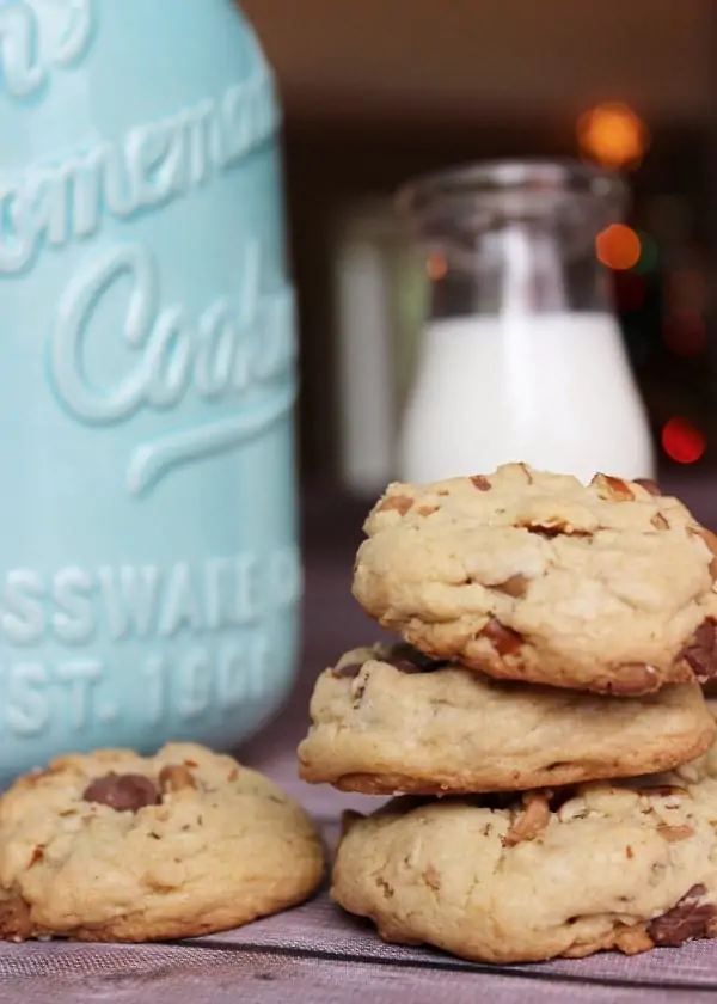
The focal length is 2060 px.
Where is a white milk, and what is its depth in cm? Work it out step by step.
Location: (525, 399)
Edges: (410, 399), (639, 397)
Apparent size = √((639 − 410)² + (399 − 397)²) = 229 px
Real size ≈ 5.8 cm
Distance from the camera = focal length × real size / apparent size = 2060 × 5.8 / 229 = 52.2 cm
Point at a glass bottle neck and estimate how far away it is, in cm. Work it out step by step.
Location: (519, 275)
Edges: (433, 282), (602, 273)
Apparent size = √((602 − 433)² + (282 − 273)²) = 169 px
Real size ≈ 4.4 cm
Distance from the camera = focal length × real size / apparent size = 2060 × 4.4 / 169 = 53.6 cm
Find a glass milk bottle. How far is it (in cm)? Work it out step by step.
Location: (520, 326)
Edges: (508, 164), (529, 463)
Apparent size = √((529 − 508)² + (463 − 164)²) = 300 px
Real size ≈ 7.7 cm
Distance from the camera = focal length × real size / apparent size = 2060 × 7.7 / 300 = 52.9 cm
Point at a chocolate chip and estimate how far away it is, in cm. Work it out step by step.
Location: (122, 793)
Edges: (85, 790), (158, 794)
Apparent size = √((158 − 85)² + (794 − 790)²) = 73 px
Real size ≈ 1.4 cm
Distance from the camera = focal length × real size / apparent size = 2060 × 1.4 / 73 = 39.5 cm
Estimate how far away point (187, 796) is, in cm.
38.3
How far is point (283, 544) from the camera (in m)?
0.461
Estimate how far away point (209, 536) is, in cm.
43.9
